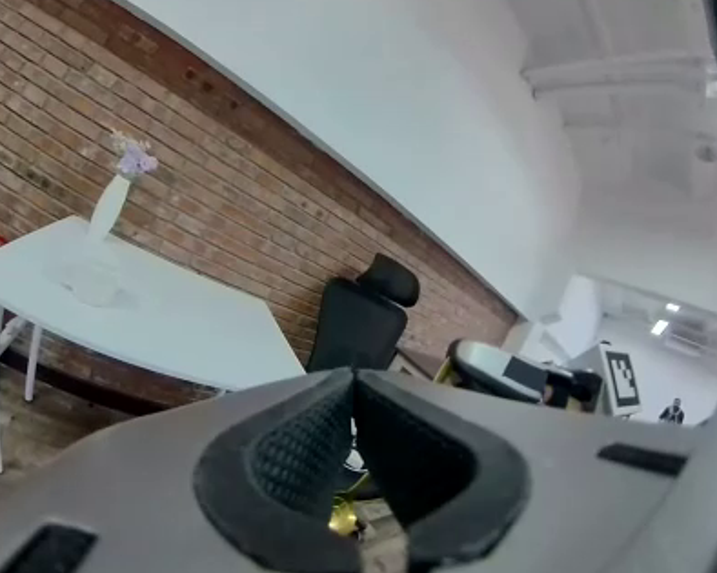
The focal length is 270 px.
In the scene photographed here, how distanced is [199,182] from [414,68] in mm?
1074

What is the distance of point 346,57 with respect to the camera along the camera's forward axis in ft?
2.75

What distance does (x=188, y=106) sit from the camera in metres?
0.75

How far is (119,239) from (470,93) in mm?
1820

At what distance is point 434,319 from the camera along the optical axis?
76.37 inches

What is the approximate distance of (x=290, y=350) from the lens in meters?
0.89

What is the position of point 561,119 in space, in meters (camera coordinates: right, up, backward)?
(1.914, 1.467, -1.900)

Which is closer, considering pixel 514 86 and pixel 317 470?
pixel 317 470

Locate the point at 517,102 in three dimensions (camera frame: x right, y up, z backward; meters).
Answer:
(1.138, 1.240, -1.489)

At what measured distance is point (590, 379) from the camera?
19.5 cm

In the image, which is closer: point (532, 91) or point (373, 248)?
point (373, 248)

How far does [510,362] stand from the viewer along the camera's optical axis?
21.1 cm

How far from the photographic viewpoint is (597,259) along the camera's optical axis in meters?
2.48

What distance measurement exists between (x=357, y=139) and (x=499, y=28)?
4.625ft

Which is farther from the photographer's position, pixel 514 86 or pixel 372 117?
pixel 514 86

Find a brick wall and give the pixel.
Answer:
(28, 106)

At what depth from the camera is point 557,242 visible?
8.472 feet

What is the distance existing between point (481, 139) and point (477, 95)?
0.858ft
